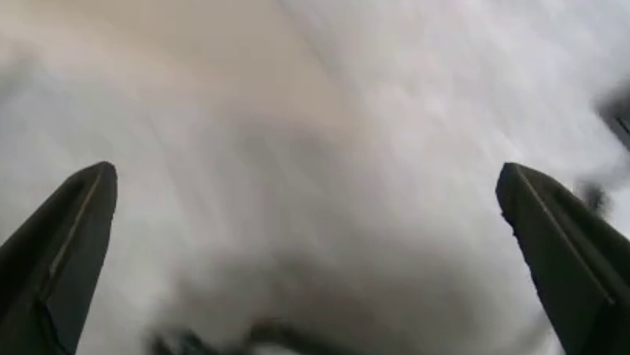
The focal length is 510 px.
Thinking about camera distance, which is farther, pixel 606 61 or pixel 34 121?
pixel 34 121

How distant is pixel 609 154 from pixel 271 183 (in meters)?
0.45

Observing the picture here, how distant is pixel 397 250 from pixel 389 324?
0.11m

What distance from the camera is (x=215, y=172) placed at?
2.711 feet

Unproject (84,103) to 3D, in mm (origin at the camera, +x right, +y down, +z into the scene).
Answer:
(-439, -142, 933)

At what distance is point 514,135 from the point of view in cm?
67.5

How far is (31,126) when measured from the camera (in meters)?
0.98

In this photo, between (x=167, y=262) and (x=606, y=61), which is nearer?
(x=606, y=61)

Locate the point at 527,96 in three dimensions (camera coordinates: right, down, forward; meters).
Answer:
(0.268, -0.102, 0.671)

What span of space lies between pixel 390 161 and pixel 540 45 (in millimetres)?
237

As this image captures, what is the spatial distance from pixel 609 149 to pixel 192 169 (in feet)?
1.95

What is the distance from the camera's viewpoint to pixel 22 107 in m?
0.99

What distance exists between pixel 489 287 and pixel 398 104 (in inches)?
10.83

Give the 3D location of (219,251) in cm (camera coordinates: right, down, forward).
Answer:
(-15.8, 12.1, 81.8)

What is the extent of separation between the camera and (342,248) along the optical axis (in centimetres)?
74.8

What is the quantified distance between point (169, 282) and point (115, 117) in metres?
0.32

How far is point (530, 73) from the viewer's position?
26.37 inches

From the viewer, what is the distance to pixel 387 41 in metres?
0.74

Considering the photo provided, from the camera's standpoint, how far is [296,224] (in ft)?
2.54

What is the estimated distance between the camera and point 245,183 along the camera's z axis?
0.81 m

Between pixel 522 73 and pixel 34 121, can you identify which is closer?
pixel 522 73
